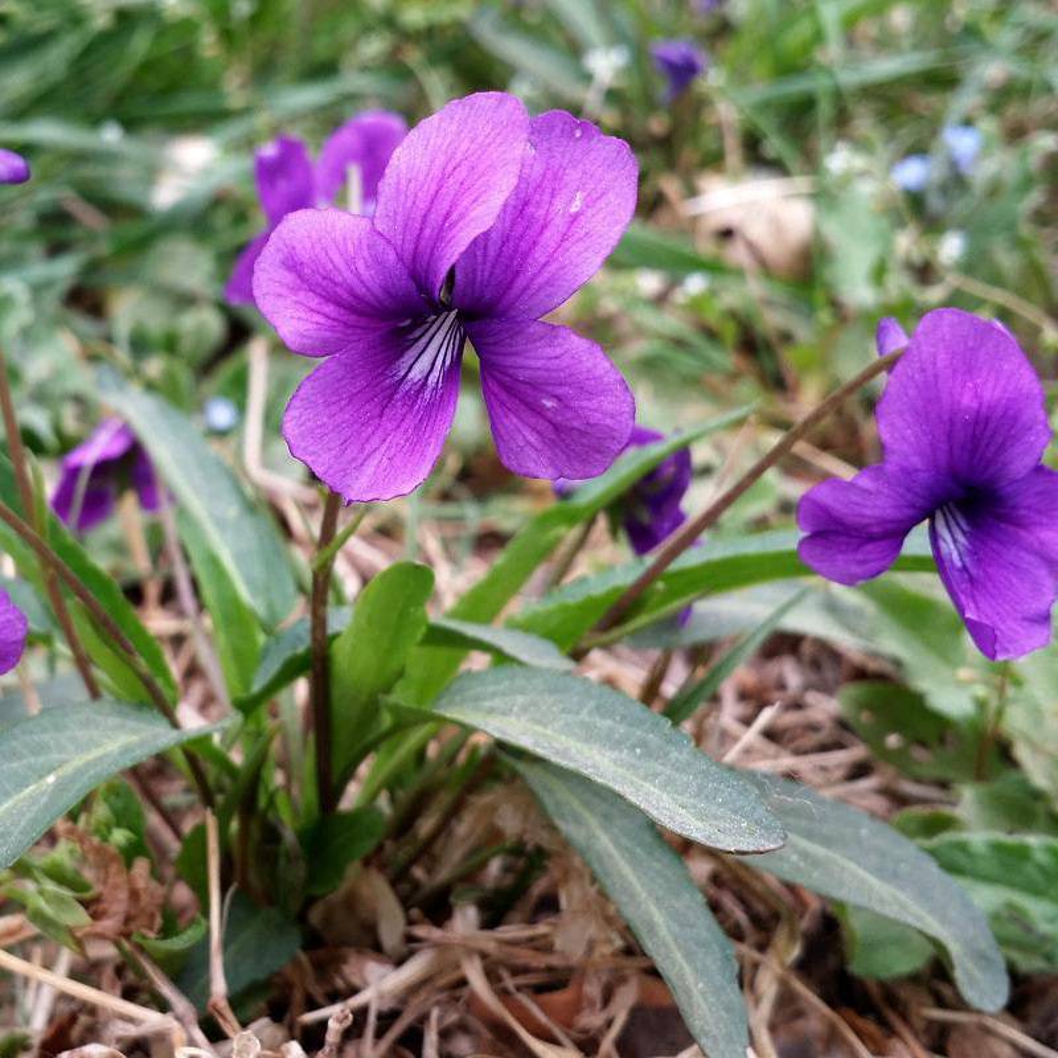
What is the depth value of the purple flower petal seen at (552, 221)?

About 0.10 m from the camera.

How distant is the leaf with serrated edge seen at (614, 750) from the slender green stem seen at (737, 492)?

Close to 0.02 m.

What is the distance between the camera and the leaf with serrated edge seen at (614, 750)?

I'd say 0.11 m.

